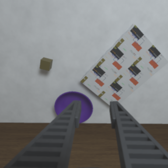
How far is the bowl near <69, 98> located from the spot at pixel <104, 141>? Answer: ~113.6 cm
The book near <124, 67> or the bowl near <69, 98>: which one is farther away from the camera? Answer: I think the bowl.
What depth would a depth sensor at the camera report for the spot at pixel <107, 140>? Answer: I'd say 138.9 cm.
